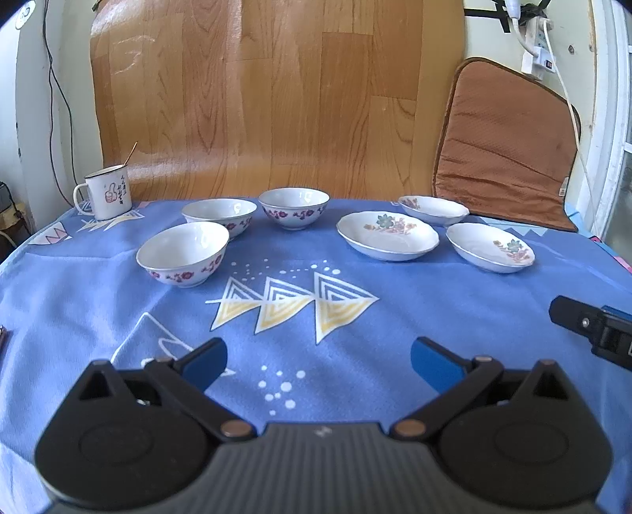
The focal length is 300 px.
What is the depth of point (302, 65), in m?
0.433
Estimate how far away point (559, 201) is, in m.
0.531
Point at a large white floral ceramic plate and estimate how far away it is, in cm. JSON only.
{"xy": [385, 236], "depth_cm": 35.9}
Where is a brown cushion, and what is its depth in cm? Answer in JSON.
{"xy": [505, 154], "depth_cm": 48.5}
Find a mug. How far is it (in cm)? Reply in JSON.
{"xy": [108, 186], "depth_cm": 40.2}
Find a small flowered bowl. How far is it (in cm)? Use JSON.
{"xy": [185, 254], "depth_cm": 27.8}
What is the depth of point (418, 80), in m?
0.440
